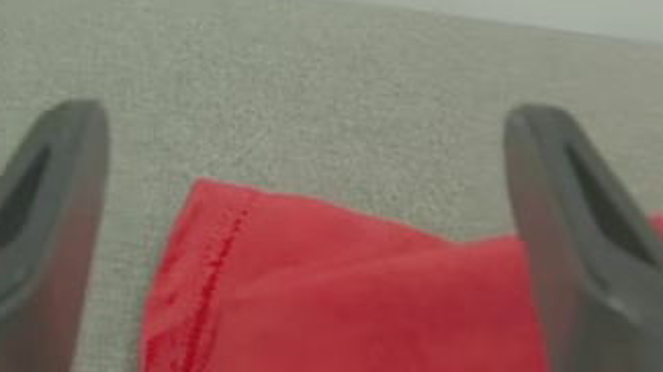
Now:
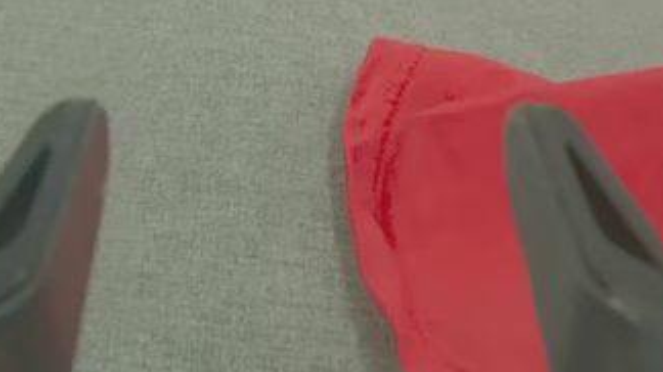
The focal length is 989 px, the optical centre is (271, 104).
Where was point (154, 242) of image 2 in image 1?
out of view
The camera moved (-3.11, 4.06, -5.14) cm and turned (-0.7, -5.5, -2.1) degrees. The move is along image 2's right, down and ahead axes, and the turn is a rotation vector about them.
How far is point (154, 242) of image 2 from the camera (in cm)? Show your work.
Same point in image 1: out of view, so can't triangulate
Estimated depth ~ 26.5 cm
